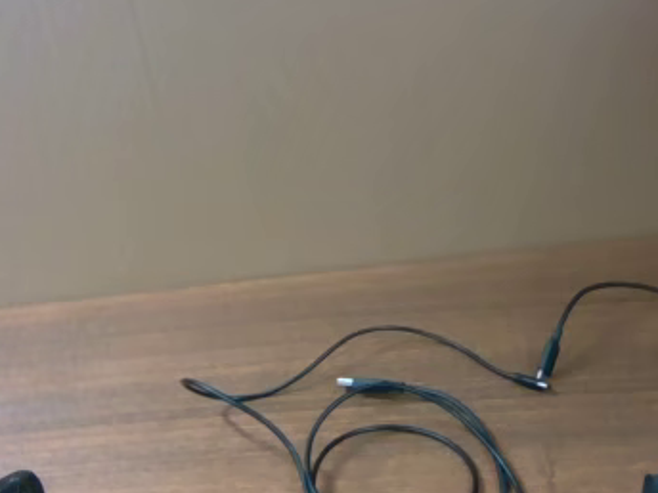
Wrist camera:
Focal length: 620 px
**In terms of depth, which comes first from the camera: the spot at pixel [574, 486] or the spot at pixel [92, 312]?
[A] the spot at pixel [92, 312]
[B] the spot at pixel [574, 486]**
B

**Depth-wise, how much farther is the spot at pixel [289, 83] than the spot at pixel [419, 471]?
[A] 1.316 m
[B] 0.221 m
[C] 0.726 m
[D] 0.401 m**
B

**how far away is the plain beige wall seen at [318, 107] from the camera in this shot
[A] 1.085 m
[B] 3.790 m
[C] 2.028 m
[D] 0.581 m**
D

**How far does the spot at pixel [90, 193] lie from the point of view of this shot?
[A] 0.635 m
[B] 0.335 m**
A

